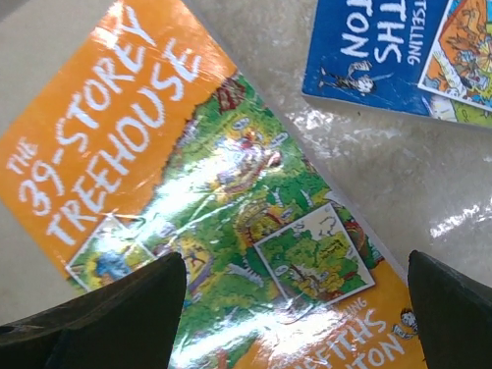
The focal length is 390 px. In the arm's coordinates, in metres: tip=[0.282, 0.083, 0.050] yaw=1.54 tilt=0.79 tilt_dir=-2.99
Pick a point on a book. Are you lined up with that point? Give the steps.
Book: at (150, 152)
Going straight down, the gripper lands at: (301, 254)
Offset right in the picture ≈ -0.065 m
Offset up in the picture ≈ 0.043 m
Picture right, in the arm's axes = (cos(yaw), sin(yaw)) = (cos(1.54), sin(1.54)) = (0.031, 1.000)
Picture up, in the arm's axes = (-sin(yaw), cos(yaw)) = (-1.000, 0.031)
Move = offset right × picture right + offset up × picture up = -0.065 × (0.031, 1.000) + 0.043 × (-1.000, 0.031) = (-0.045, -0.064) m
Goal = tip + move = (0.282, 0.083) + (-0.045, -0.064) = (0.237, 0.019) m
Distance to move = √((-0.045)² + (-0.064)²) = 0.078 m
Lined up (within 0.02 m)? 0.078 ≥ 0.02, so no
